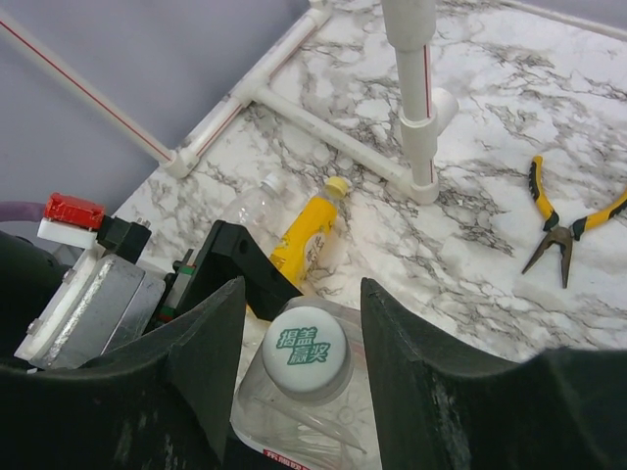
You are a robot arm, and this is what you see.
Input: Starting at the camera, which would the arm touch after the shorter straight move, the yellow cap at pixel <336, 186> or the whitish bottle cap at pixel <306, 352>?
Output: the whitish bottle cap
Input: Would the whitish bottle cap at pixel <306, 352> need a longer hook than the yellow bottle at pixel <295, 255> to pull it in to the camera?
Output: no
